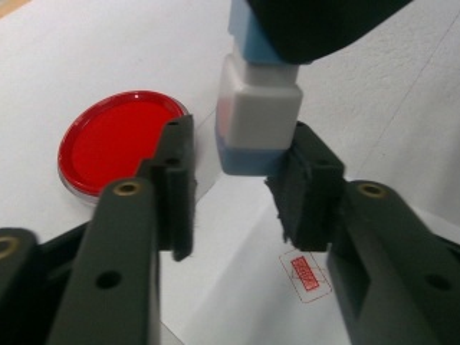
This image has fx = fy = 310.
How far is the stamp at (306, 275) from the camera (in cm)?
12.4
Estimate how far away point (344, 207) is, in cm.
7.9
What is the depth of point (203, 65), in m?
0.227
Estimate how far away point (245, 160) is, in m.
0.096
